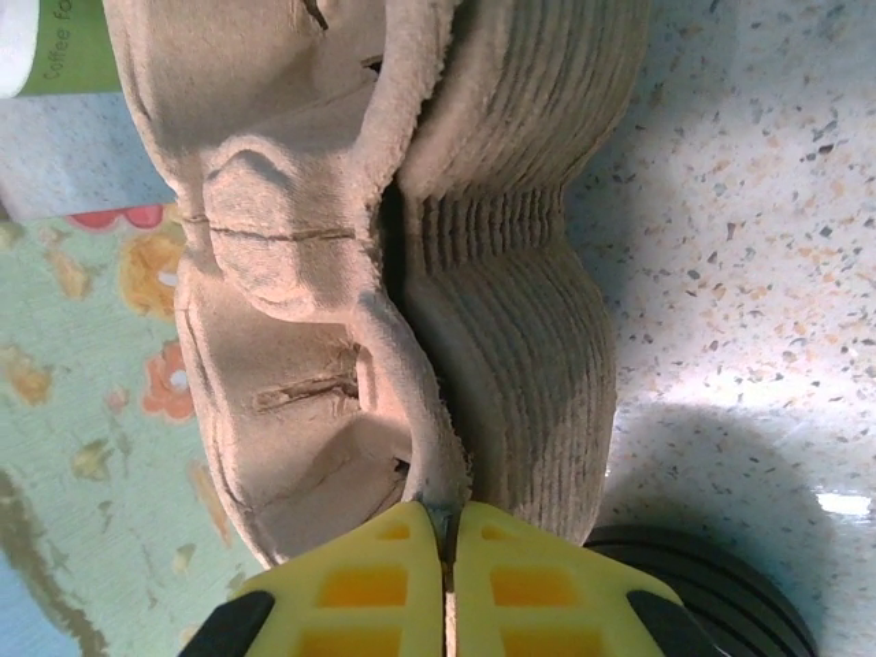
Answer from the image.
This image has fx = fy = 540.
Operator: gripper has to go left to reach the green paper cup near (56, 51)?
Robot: yes
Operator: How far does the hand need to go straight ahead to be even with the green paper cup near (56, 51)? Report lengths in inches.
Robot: 4.0
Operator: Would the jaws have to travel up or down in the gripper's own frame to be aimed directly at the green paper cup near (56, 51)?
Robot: up
